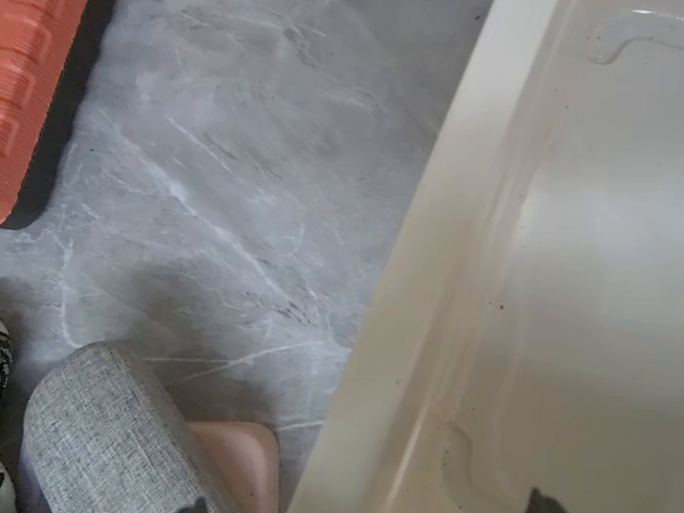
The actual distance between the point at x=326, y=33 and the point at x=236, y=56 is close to 6cm.
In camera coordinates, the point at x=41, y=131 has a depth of 31cm.
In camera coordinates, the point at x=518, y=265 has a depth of 27cm.
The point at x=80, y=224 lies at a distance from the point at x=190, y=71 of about 11cm.
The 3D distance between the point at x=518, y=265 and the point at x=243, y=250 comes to 15cm.
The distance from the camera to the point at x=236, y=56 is 33cm.
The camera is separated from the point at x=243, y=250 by 31cm.
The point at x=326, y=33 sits 32cm from the camera.
